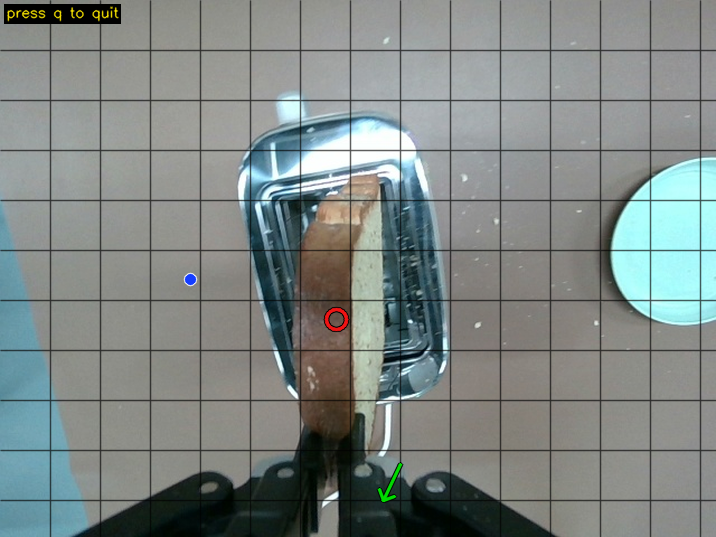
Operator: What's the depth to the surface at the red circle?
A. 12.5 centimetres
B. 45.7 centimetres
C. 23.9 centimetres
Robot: A
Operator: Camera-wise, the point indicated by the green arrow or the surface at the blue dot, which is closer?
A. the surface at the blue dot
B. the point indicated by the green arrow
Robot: B
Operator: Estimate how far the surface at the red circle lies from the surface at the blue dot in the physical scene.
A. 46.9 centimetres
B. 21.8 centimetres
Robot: A
